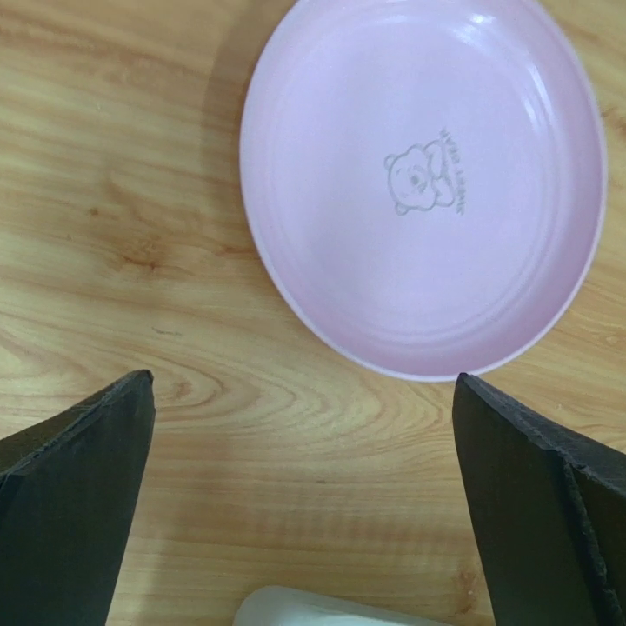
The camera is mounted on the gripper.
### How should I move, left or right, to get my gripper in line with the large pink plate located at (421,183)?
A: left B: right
B

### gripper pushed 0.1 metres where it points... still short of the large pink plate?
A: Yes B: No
A

